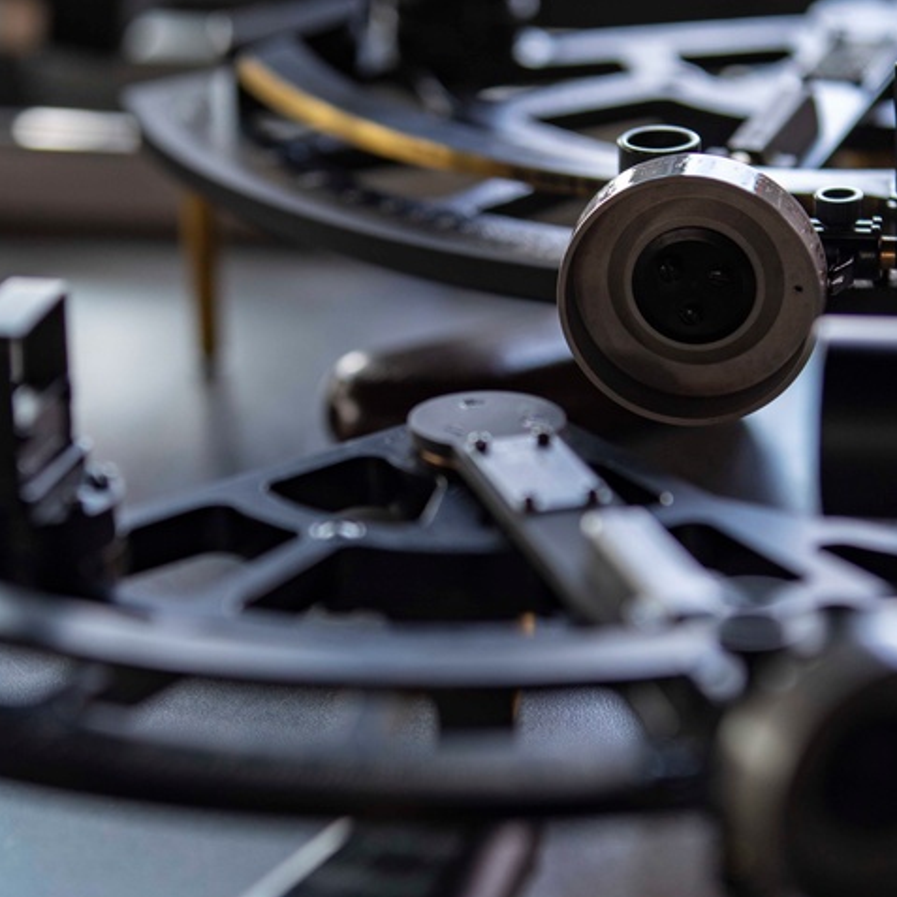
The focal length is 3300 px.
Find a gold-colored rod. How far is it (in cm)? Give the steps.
Pixel: (202, 271)
Edge pixels: (190, 192), (211, 377)
Size in the image = √((211 − 190)² + (377 − 192)²) = 186 px
Actual size ≈ 4.9 cm
Depth = focal length × actual size / size in the image = 3300 × 4.9 / 186 = 86.9 cm
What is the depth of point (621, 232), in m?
0.631
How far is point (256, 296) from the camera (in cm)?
92.5
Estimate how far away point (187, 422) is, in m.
0.839
